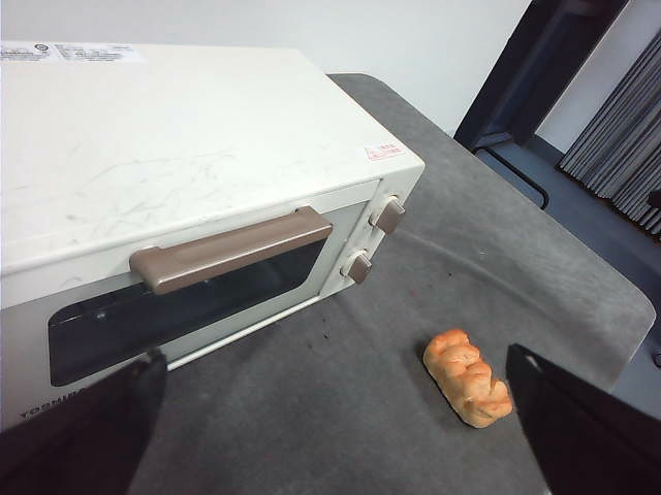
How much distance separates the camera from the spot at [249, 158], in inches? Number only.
13.3

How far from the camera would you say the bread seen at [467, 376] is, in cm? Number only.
48.8

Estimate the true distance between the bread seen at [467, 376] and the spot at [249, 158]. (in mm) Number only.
318

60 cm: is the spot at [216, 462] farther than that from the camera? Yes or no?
no

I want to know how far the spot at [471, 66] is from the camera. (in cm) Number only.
146.1

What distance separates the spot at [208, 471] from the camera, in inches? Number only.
14.8

